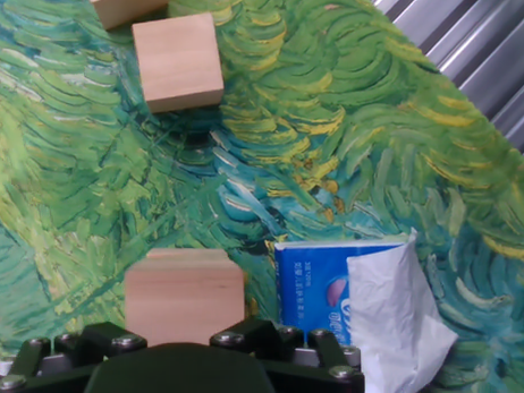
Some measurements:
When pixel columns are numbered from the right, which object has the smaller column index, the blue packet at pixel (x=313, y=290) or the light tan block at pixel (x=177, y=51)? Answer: The blue packet
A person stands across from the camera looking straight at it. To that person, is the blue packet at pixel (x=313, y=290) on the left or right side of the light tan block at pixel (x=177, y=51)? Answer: Left
